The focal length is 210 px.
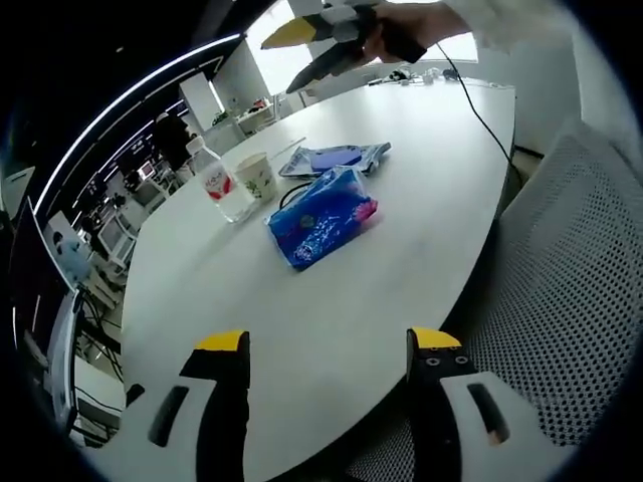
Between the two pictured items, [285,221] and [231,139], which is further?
[231,139]

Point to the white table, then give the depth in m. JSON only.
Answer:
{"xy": [251, 310], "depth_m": 0.225}

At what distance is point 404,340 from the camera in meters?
0.15

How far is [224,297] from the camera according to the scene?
0.25 metres

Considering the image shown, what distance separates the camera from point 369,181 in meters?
0.33

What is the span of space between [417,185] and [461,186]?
0.07 metres

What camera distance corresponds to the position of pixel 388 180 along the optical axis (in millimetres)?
316

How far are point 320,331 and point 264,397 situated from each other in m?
0.09

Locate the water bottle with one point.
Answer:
(218, 181)

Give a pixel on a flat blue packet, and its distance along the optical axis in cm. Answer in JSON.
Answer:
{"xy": [332, 159], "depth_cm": 40.8}

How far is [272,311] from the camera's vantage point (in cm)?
21.6

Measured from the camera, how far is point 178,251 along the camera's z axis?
0.40 metres

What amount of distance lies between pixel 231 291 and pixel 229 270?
0.04 metres

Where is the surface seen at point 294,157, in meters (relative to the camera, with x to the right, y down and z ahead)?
(-0.074, -0.183, 0.450)

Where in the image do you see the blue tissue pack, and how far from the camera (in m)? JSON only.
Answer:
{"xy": [322, 213], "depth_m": 0.267}

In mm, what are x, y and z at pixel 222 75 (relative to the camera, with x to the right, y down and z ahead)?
(-3025, -4673, 4162)

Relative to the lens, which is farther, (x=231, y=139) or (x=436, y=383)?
(x=231, y=139)

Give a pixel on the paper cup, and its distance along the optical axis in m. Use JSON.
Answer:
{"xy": [257, 177], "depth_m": 0.356}

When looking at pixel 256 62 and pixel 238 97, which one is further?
pixel 238 97

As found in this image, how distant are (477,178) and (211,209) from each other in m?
0.57

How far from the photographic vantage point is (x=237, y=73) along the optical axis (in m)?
3.85

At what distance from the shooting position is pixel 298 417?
0.13 metres
